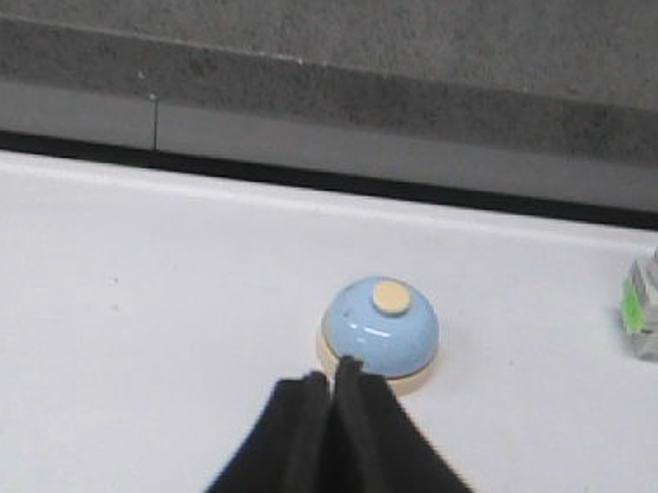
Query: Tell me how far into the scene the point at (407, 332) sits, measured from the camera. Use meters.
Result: 0.419 m
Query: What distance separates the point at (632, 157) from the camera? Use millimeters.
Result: 508 mm
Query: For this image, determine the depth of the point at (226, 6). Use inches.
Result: 19.6 in
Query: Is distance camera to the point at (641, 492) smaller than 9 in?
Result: no
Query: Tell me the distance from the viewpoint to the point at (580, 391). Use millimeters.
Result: 451 mm
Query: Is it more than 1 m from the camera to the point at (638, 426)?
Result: no
